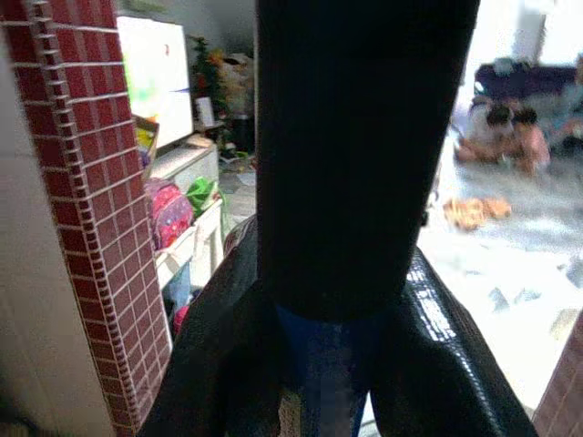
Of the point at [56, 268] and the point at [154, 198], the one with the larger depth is the point at [154, 198].
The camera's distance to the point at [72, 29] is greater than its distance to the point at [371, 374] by 46.9 cm.
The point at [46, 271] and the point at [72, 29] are 42.5 cm apart.
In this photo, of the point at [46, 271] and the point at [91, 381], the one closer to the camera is the point at [46, 271].
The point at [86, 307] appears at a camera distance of 68.7 cm.
